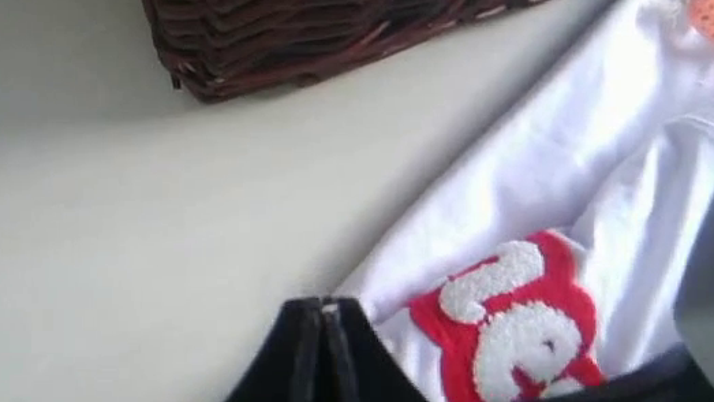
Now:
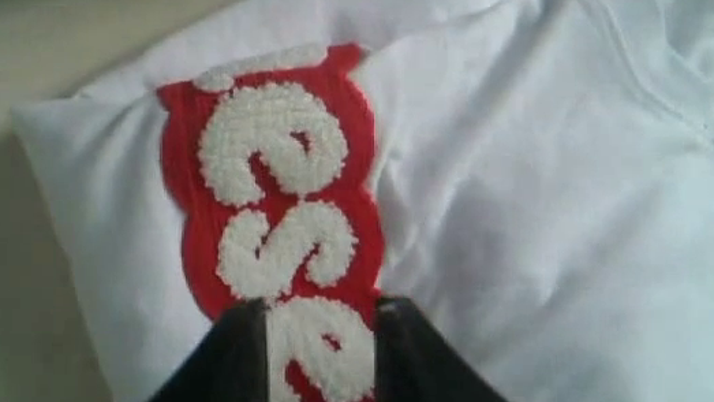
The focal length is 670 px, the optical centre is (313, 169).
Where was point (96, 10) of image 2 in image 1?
[220, 141]
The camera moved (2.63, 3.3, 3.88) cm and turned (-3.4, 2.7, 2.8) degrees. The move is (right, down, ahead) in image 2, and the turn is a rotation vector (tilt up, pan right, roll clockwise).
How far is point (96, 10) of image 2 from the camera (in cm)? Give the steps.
In image 1: (220, 141)
Lens distortion: small
Corrected for the turn = (220, 141) rotated by (3.4, -2.7, -2.8) degrees = (185, 106)
Parallax in y = 106 − 10 = 96 px
Pixels from centre = 106 − 169 = -63 px
Depth = (focal length × move down − pixels from centre × move ahead) / parallax = (670 × 3.3 − (-63) × 3.88) / 96 = (2211 − (-244.44)) / 96 = 2455.44 / 96 = 25.6 cm
